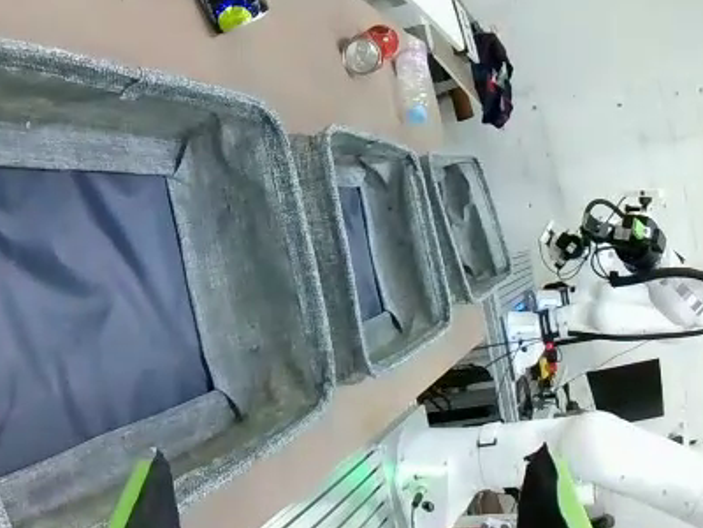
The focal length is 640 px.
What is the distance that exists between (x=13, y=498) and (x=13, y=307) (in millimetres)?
103

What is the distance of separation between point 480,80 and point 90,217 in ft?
8.396

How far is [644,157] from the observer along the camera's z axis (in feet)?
11.038

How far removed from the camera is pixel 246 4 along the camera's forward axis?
1.739ft

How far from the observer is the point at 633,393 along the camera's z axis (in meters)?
2.852

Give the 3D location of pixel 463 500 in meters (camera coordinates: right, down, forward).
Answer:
(0.195, 0.401, 1.028)

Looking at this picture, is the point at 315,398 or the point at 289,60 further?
the point at 289,60

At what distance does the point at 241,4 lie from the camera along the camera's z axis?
52.9 cm

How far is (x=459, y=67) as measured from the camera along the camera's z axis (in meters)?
2.481

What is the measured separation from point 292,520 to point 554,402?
2006 millimetres

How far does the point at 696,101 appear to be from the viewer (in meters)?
3.195

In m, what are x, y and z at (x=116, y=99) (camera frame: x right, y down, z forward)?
(-0.132, -0.095, 0.337)

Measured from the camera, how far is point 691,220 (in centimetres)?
326.5

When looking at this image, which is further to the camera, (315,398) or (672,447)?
(672,447)

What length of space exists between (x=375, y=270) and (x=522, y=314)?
62.12 inches

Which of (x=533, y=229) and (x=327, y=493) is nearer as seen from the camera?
(x=327, y=493)

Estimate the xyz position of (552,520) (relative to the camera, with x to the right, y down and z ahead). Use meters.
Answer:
(0.041, 0.050, 0.116)

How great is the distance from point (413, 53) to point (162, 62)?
2.021ft

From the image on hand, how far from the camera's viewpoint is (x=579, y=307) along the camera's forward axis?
6.977ft

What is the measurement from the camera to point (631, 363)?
2.785 m

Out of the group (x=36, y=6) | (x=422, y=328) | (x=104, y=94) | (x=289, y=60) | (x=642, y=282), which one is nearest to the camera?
(x=104, y=94)

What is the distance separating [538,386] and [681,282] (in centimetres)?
135.7

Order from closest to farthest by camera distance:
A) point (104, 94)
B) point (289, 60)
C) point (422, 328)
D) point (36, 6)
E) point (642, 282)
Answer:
point (104, 94)
point (36, 6)
point (289, 60)
point (422, 328)
point (642, 282)
